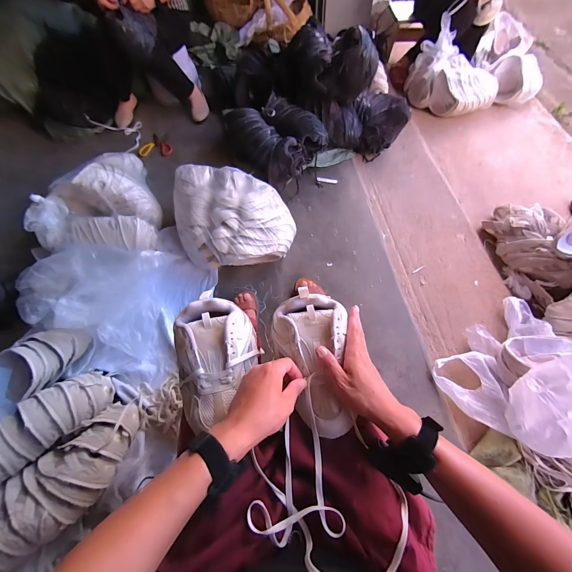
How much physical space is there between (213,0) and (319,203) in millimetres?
1412

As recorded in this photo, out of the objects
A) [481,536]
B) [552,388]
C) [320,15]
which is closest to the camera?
[481,536]

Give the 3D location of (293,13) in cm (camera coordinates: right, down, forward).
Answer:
(4.1, -145.5, 148.4)

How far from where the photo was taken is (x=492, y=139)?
1.392 m

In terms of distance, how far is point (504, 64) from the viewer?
131.3 centimetres

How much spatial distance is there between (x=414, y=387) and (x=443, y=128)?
4.310 ft

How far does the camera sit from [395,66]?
152.6cm

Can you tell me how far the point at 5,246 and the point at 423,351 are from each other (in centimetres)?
162.0

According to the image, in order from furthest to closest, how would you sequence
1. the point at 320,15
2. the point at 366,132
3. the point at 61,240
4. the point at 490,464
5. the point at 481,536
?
the point at 320,15 > the point at 366,132 > the point at 61,240 > the point at 490,464 > the point at 481,536

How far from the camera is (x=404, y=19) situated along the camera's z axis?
1.551m

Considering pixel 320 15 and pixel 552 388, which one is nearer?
pixel 552 388

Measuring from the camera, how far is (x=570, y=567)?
24.6 centimetres

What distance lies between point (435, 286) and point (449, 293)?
0.162ft

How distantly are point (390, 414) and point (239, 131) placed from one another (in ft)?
3.824

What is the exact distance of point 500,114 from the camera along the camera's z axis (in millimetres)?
1453

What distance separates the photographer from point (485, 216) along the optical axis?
3.920 ft

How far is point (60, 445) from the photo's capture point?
0.737m

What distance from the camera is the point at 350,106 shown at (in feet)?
4.032

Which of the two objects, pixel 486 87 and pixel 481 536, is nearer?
pixel 481 536

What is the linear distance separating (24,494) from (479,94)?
2.192 m

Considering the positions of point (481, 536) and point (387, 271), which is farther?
point (387, 271)

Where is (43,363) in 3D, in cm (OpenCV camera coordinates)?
(-67.7, 21.5, 77.6)

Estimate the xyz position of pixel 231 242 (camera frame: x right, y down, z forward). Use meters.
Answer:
(-0.179, -0.143, 0.918)
